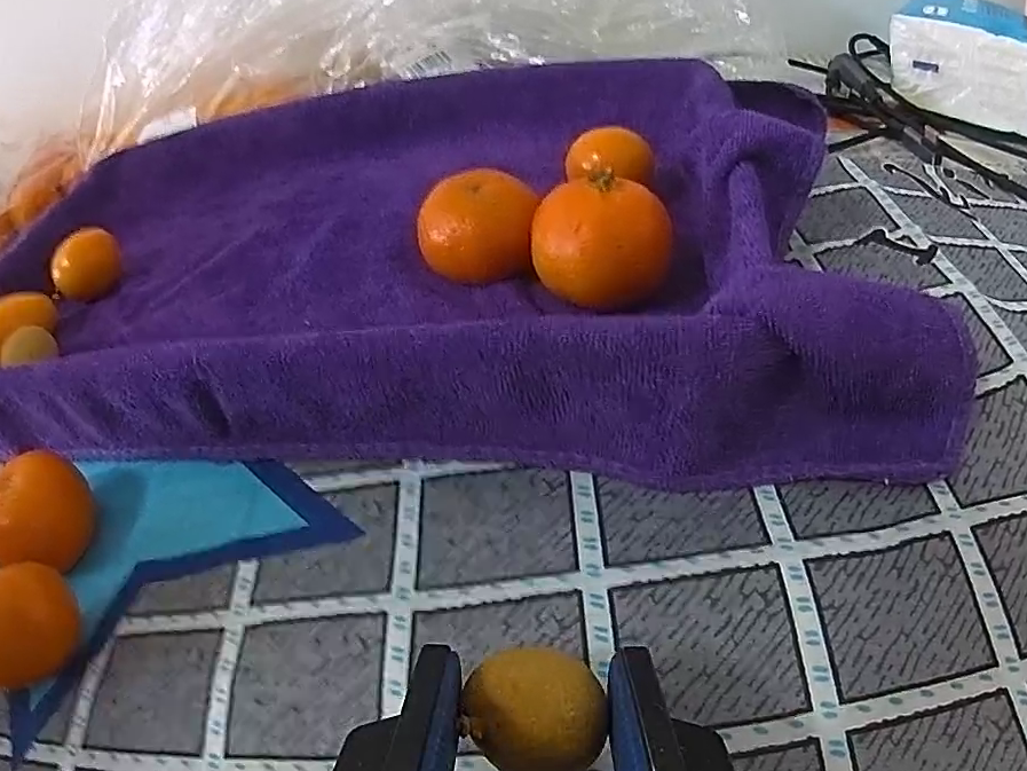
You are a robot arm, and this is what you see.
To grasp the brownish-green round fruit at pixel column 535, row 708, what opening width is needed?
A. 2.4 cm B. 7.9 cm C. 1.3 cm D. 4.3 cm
A
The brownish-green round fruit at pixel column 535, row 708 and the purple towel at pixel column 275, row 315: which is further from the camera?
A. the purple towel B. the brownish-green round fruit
A
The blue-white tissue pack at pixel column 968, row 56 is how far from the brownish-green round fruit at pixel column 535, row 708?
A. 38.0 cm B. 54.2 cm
A
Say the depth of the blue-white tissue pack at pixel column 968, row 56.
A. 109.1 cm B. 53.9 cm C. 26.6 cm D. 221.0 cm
C
